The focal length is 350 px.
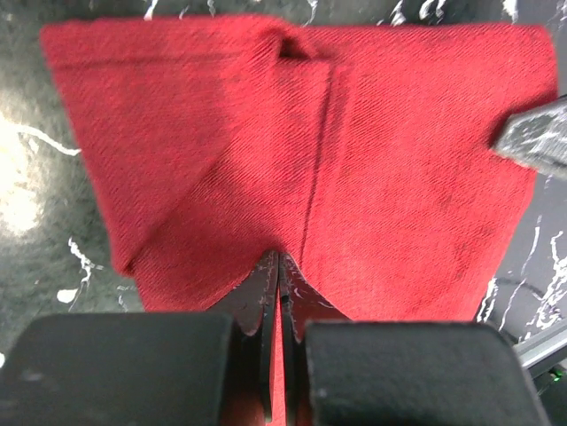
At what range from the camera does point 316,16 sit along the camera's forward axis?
12.4 cm

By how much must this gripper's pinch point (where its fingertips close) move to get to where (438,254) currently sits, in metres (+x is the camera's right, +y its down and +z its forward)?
(0.073, -0.002, 0.010)

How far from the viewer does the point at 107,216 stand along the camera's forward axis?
0.114 metres

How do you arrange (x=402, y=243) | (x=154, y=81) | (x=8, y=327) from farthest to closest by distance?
(x=402, y=243) > (x=8, y=327) > (x=154, y=81)

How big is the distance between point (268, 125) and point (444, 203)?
0.084m

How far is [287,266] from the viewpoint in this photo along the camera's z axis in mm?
124

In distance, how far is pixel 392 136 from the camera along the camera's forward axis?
131 mm

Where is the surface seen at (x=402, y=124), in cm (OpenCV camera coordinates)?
(4.4, -3.4, 13.0)

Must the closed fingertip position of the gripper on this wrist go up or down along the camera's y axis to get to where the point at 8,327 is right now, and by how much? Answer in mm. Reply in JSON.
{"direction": "down", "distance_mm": 20}

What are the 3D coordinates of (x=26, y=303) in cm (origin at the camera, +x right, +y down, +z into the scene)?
(-9.2, 3.1, 12.1)

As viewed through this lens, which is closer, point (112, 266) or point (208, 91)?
point (208, 91)

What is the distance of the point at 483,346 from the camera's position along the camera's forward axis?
0.109 ft

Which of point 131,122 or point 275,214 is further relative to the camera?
point 275,214

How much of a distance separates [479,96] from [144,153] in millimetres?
120

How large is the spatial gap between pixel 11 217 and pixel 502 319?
340mm

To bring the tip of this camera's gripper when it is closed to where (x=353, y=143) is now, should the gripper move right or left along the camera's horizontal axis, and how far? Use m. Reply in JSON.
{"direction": "right", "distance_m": 0.027}

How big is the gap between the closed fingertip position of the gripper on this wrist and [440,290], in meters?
0.083

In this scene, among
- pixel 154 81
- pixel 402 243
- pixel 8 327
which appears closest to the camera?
pixel 154 81

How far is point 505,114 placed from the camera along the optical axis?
0.420 feet

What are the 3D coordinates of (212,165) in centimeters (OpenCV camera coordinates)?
(-2.5, -1.7, 11.9)

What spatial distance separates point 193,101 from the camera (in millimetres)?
107

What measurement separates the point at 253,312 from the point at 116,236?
63 mm

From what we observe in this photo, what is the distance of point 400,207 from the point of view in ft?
0.481

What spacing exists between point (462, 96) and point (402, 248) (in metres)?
0.067

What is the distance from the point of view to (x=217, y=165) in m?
0.120

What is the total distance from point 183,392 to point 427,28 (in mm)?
133

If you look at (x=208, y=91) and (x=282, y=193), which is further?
(x=282, y=193)
